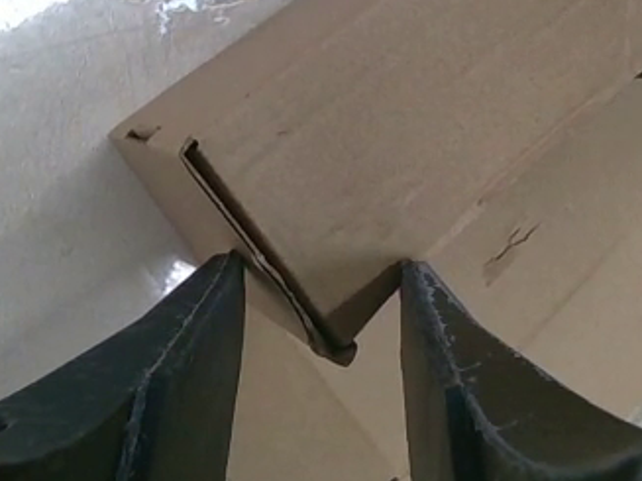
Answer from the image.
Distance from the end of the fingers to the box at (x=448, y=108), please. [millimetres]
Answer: 40 millimetres
